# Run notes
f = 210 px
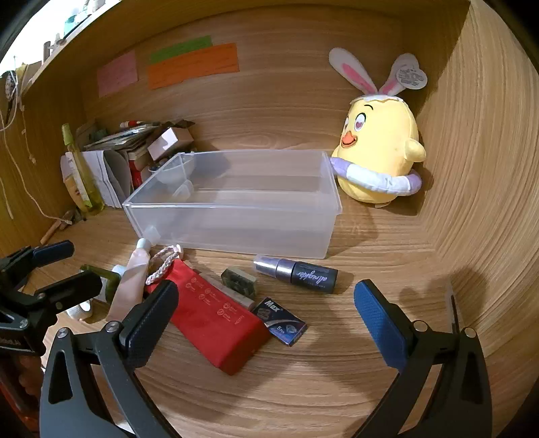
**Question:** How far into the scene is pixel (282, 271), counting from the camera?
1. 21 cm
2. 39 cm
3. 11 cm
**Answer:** 1.

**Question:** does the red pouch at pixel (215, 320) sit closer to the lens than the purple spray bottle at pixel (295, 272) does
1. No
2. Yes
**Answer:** 2.

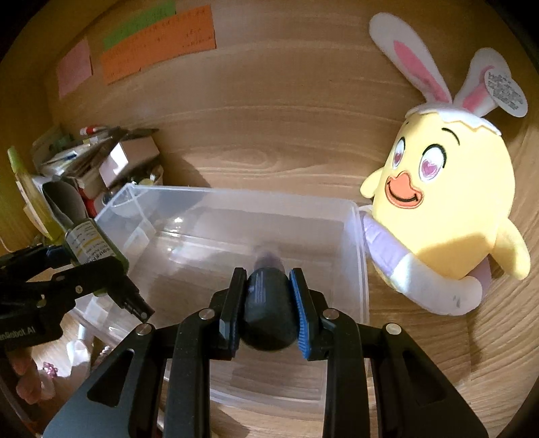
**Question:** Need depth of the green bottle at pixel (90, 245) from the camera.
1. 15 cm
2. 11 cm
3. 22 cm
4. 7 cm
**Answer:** 2.

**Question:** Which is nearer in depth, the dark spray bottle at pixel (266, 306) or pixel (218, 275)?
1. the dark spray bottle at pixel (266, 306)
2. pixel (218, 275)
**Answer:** 1.

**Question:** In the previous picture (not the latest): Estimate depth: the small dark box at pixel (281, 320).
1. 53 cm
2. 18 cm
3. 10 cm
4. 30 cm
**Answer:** 2.

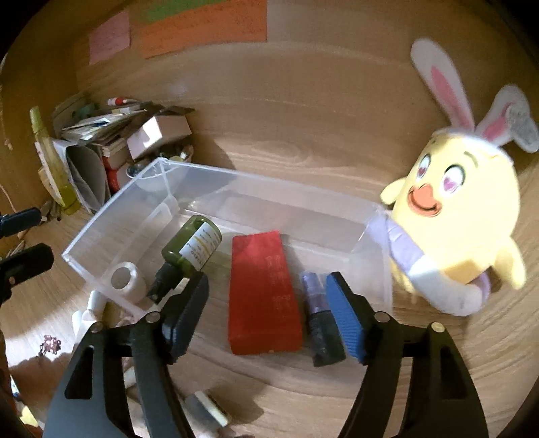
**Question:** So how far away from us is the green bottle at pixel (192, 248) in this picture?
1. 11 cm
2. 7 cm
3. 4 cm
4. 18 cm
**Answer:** 4.

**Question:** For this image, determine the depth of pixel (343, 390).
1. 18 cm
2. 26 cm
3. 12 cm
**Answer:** 3.

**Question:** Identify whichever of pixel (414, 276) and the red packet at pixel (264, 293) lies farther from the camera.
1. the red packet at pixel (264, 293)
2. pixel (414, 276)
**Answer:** 1.

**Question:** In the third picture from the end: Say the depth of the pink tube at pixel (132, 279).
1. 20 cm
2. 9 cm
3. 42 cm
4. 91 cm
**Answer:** 1.

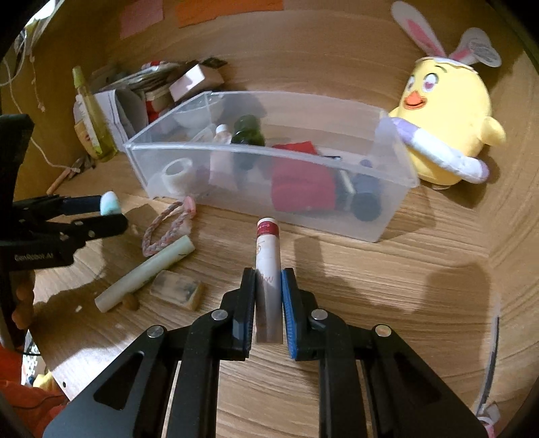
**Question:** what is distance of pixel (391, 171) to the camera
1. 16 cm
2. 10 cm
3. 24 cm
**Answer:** 1.

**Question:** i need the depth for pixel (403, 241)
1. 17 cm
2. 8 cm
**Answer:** 1.

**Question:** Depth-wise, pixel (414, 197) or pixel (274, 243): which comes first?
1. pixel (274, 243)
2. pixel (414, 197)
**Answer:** 1.

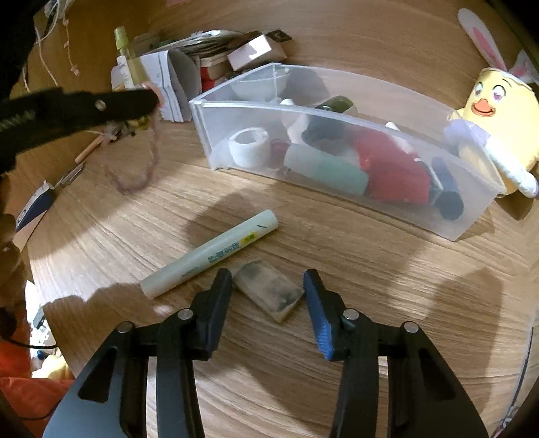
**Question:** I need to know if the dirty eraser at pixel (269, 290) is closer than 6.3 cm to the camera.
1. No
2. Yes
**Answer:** 1.

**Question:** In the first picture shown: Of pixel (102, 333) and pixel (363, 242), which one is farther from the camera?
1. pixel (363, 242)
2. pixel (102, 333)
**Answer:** 1.

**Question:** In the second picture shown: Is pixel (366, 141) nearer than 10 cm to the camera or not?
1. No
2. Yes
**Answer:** 1.

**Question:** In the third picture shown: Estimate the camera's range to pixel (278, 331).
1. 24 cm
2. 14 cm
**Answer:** 2.

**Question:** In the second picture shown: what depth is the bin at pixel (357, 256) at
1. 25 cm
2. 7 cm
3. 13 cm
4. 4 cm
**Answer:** 3.

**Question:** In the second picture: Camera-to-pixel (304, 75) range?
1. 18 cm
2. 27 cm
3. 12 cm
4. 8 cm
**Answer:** 1.

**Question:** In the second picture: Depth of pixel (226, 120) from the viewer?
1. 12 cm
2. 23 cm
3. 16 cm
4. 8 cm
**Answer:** 2.

